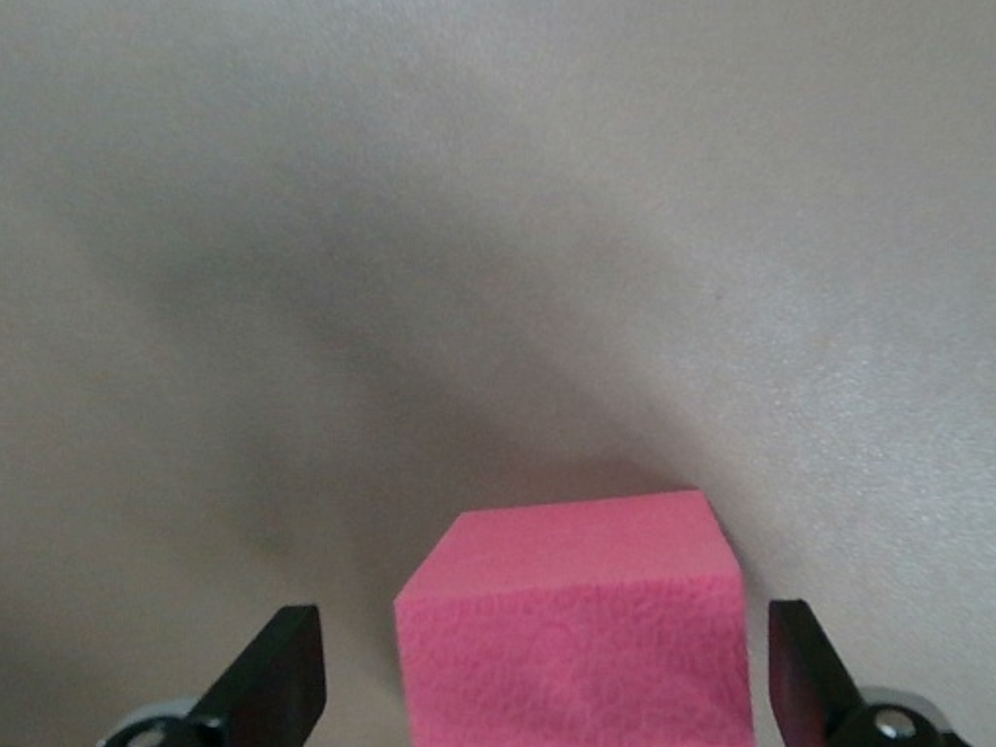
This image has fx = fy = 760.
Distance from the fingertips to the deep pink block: 1.6 in.
